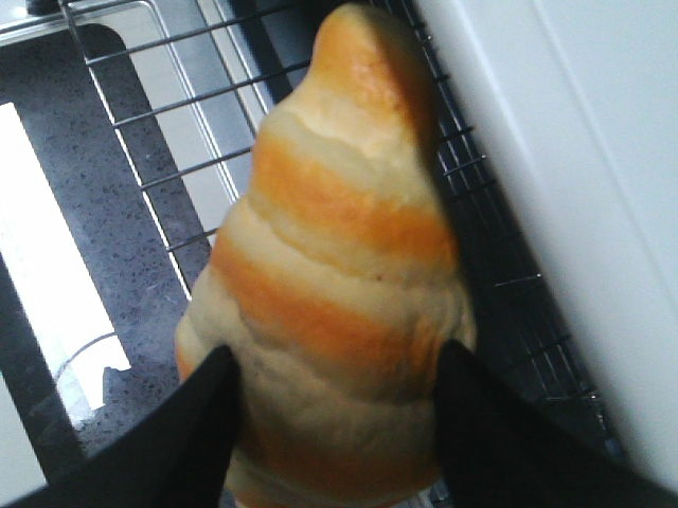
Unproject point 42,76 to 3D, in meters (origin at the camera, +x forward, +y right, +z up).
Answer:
(0.242, -0.139, 0.077)

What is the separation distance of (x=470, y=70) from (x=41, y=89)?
233 mm

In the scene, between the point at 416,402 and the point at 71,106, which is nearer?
the point at 416,402

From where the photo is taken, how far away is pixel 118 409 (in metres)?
0.23

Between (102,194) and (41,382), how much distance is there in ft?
0.28

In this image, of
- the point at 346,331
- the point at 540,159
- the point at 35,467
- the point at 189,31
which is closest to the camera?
the point at 540,159

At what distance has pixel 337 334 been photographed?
99mm

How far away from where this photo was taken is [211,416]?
0.09m

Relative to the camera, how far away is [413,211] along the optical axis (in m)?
0.10

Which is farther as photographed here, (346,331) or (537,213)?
(346,331)

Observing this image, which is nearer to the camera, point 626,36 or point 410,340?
point 626,36

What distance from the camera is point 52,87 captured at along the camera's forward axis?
24.3cm

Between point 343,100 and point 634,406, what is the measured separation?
0.07m

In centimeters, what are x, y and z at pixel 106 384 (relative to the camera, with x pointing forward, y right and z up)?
(23.0, -10.4, -6.3)

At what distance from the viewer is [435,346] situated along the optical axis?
10.9 centimetres

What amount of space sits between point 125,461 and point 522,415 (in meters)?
0.06

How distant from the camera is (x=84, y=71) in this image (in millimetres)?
248

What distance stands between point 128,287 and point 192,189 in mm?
59

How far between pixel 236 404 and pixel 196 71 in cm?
16.6

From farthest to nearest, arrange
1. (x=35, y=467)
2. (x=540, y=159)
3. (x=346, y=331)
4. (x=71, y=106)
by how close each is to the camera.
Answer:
(x=71, y=106) > (x=35, y=467) > (x=346, y=331) > (x=540, y=159)

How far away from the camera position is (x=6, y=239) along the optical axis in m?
0.23

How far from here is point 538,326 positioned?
26.7 cm

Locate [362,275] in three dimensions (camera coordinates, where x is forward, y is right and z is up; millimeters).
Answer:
(102, 4, -7)
